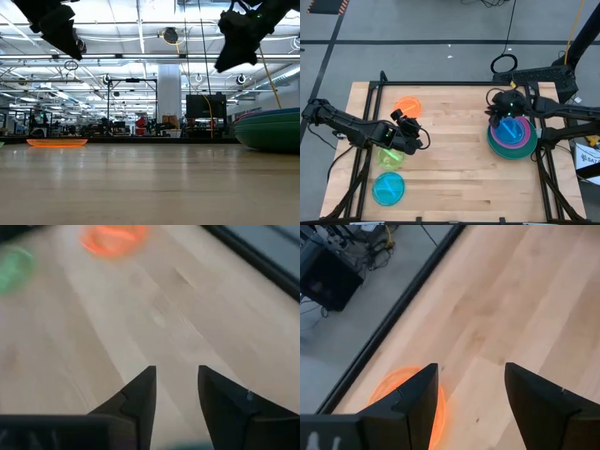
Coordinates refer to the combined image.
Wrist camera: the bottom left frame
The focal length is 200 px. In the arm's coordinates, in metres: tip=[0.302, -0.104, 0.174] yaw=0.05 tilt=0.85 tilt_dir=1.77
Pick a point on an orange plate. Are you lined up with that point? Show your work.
Orange plate: pixel (113, 238)
Going straight down, the gripper lands at: (187, 415)
Error right in the image ≈ -0.140 m
Error up in the image ≈ 0.377 m
Image right, in the arm's axes = (cos(yaw), sin(yaw)) = (cos(0.05), sin(0.05)) = (0.999, 0.050)
Image up, in the arm's axes = (-sin(yaw), cos(yaw)) = (-0.050, 0.999)
Move = error right × image right + error up × image up = -0.140 × (0.999, 0.050) + 0.377 × (-0.050, 0.999) = (-0.159, 0.370) m
Goal = tip + move = (0.302, -0.104) + (-0.159, 0.370) = (0.143, 0.266) m
Length of the move = √((-0.159)² + 0.370²) = 0.403 m
Lined up (within 0.02 m)? 0.403 ≥ 0.02, so no
